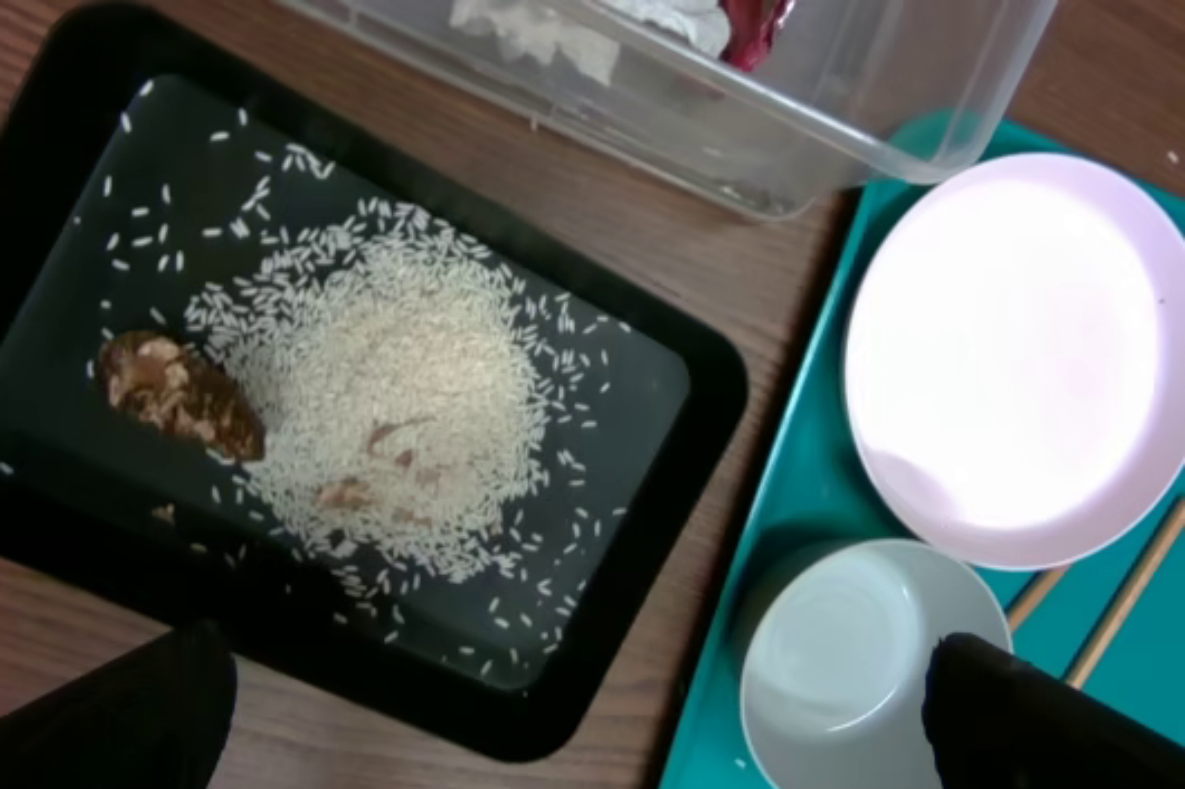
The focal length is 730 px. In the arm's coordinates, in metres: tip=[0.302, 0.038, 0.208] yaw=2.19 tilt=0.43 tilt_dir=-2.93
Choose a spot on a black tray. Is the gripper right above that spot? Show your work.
Black tray: pixel (12, 466)
Spot straight below the gripper: (489, 452)
Gap right in the image ≈ -0.181 m
Gap up in the image ≈ -0.005 m
Image right, in the arm's axes = (cos(yaw), sin(yaw)) = (cos(2.19), sin(2.19)) = (-0.580, 0.814)
Image up, in the arm's axes = (-sin(yaw), cos(yaw)) = (-0.814, -0.580)
Move = gap right * image right + gap up * image up = -0.181 * (-0.580, 0.814) + (-0.005) * (-0.814, -0.580) = (0.109, -0.144) m
Target = tip + move = (0.302, 0.038) + (0.109, -0.144) = (0.411, -0.106) m
Distance to move = sqrt(0.109^2 + (-0.144)^2) = 0.181 m
Lined up (within 0.02 m)? 0.181 >= 0.02, so no
